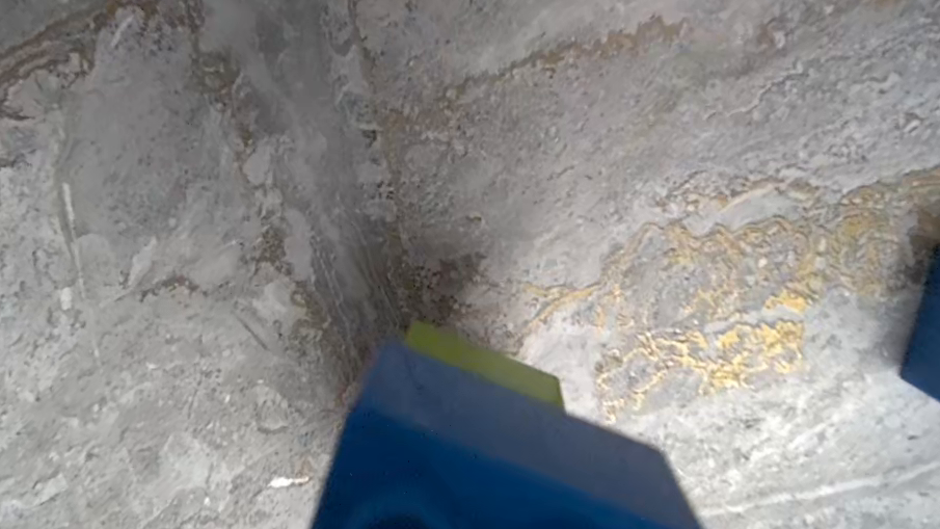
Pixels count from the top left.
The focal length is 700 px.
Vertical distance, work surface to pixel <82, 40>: 0.0 centimetres.
